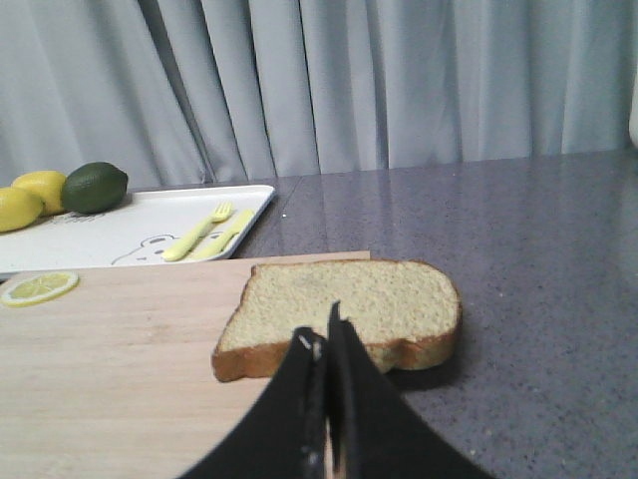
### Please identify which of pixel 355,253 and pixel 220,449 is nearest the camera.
Pixel 220,449.

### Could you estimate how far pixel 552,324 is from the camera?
~31.9 cm.

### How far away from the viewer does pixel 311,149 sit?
~77.2 cm.

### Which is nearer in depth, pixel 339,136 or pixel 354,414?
Pixel 354,414.

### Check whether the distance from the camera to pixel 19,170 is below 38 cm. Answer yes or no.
No.

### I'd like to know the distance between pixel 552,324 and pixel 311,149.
~51.6 cm.

